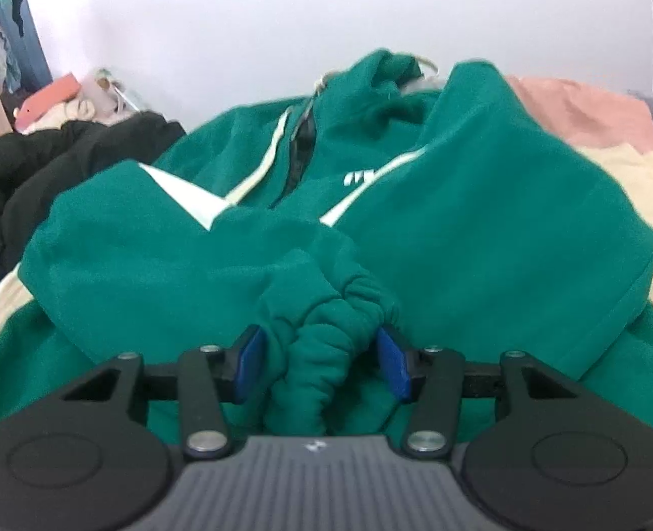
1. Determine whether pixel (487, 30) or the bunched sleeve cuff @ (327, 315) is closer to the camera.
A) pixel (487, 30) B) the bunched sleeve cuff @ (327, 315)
B) the bunched sleeve cuff @ (327, 315)
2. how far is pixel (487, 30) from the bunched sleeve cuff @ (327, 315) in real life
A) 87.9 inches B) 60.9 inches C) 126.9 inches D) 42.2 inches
B) 60.9 inches
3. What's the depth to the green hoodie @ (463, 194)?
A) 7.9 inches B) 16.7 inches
A) 7.9 inches
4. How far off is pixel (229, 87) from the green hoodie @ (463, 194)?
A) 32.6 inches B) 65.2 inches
B) 65.2 inches
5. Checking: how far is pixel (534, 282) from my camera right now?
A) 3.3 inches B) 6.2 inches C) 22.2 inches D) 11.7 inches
B) 6.2 inches
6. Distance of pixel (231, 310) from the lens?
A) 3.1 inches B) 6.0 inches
B) 6.0 inches
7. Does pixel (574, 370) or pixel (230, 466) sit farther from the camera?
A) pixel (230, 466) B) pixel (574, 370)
B) pixel (574, 370)
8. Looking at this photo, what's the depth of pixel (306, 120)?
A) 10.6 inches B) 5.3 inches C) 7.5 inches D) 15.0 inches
D) 15.0 inches
